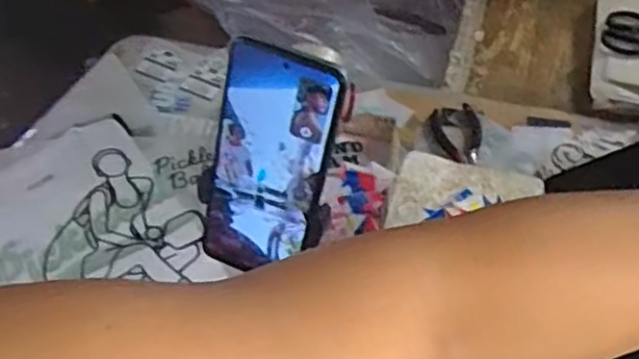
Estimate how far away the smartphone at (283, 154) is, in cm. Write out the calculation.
Edges: (295, 49), (246, 271)
True size parallel to the image plane: about 14.7 cm
Size in pixels = sqrt((295 - 246)^2 + (271 - 49)^2) = 227 px
Focal length: about 710 px
Depth = focal length * true size / size in pixels = 710 * 14.7 / 227 = 46.0 cm
